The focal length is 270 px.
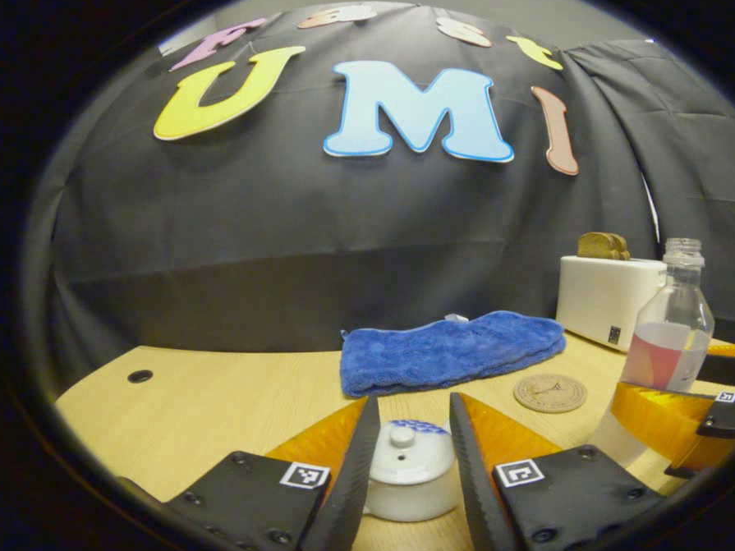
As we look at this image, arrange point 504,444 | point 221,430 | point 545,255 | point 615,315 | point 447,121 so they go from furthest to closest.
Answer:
point 545,255, point 447,121, point 615,315, point 221,430, point 504,444

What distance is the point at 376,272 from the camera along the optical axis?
1.458ft

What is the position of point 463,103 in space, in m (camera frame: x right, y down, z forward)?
(0.181, -0.422, 0.417)

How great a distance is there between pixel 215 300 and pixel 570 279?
2.179 ft

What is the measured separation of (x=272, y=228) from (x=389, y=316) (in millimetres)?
266

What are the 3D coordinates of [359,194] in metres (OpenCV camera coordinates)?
(-0.018, -0.157, 0.430)

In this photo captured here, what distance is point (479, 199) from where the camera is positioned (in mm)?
450

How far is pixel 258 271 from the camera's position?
42.0 cm

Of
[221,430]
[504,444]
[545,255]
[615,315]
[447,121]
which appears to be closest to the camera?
[504,444]

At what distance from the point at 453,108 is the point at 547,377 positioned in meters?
0.578

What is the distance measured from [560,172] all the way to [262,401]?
30.99 inches

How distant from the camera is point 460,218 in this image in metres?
0.451

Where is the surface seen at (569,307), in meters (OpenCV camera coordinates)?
(0.392, 0.069, 0.400)

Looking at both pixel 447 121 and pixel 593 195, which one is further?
pixel 593 195

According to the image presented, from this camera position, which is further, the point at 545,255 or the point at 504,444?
the point at 545,255

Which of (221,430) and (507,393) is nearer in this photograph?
(221,430)

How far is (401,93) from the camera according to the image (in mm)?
416

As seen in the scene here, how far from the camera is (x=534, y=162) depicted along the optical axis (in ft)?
1.485

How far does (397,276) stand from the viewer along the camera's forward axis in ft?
1.476

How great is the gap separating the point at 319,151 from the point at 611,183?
79.6 cm

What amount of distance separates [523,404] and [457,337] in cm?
18.0

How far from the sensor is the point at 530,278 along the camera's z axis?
0.482m

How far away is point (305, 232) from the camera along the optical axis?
42.4 cm
